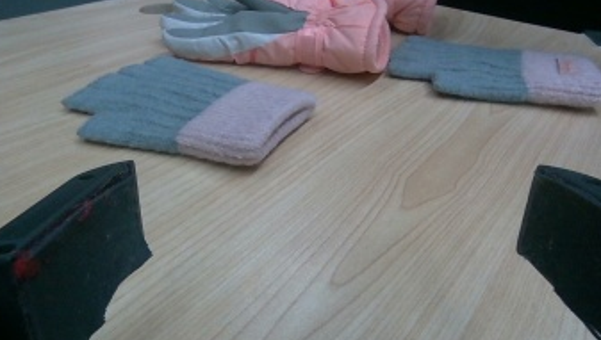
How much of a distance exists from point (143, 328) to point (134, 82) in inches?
7.51

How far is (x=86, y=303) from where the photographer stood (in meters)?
0.070

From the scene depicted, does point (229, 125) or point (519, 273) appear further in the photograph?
point (229, 125)

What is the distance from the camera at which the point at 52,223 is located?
0.206ft

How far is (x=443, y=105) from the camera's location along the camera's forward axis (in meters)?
0.279

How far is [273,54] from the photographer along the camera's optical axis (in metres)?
0.307

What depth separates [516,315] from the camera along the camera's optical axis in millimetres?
146

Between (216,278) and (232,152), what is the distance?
0.075m

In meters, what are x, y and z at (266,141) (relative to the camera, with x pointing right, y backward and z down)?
(-0.019, -0.215, -0.016)

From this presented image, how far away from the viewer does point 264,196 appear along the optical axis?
19.6cm

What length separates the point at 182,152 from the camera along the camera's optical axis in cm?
21.9

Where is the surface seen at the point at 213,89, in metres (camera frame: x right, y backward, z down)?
(-0.060, -0.265, -0.055)

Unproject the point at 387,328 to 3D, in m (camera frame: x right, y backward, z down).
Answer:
(0.031, -0.141, 0.057)

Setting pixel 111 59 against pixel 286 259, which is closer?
pixel 286 259

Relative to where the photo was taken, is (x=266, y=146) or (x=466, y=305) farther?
(x=266, y=146)

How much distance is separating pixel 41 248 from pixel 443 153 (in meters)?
0.212

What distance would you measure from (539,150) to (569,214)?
0.184m

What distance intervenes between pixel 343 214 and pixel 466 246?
0.056 m

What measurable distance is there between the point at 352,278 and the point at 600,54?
1.239ft

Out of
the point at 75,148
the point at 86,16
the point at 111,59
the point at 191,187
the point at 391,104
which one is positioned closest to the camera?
the point at 191,187

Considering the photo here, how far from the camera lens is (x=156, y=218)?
18.1 centimetres

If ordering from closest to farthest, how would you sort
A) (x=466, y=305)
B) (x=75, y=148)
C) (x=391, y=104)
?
(x=466, y=305) < (x=75, y=148) < (x=391, y=104)

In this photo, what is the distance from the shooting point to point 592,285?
0.240 ft
